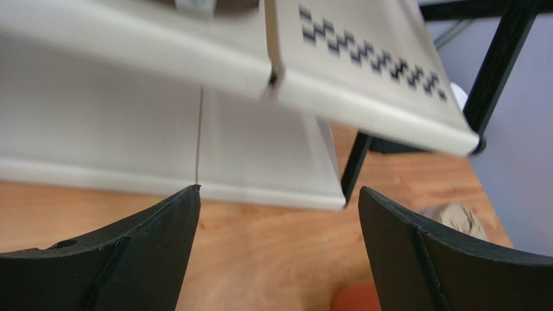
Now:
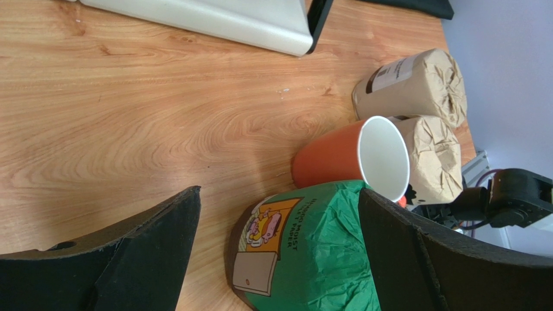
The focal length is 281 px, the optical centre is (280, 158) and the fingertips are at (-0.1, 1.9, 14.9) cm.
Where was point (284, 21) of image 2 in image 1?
[322, 188]
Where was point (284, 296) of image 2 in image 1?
out of view
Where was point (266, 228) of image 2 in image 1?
out of view
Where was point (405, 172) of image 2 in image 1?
out of view
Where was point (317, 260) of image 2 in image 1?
out of view
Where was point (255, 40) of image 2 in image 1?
[301, 205]
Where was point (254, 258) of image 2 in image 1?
out of view
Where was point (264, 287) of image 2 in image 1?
out of view
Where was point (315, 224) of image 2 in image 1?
out of view
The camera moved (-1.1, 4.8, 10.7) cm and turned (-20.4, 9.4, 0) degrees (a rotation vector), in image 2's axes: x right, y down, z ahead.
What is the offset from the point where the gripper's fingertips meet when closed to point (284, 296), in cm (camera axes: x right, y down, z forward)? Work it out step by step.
Match in image 1: out of view, so can't triangulate
Depth by eye ≈ 18.4 cm
Right of the camera ≈ 0.3 cm
Down from the camera ≈ 9.2 cm
From the fingertips = (right, down, depth) - fingertips = (0.3, 9.2, 18.4) - (-0.1, 1.9, 14.9) = (0.4, 7.3, 3.5) cm
Would closing now pinch that exact spot? no
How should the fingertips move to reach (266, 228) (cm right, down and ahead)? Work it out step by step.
Match in image 1: out of view, so can't triangulate
Depth by eye ≈ 21.8 cm
Right of the camera = (x - centre x) * depth / focal length = (266 - 280) * 21.8 / 281 = -1.1 cm
Down from the camera = (y - centre y) * depth / focal length = (228 - 158) * 21.8 / 281 = 5.4 cm
From the fingertips = (right, down, depth) - fingertips = (-1.1, 5.4, 21.8) - (-0.1, 1.9, 14.9) = (-1.0, 3.5, 6.9) cm
Would closing now pinch that exact spot? no
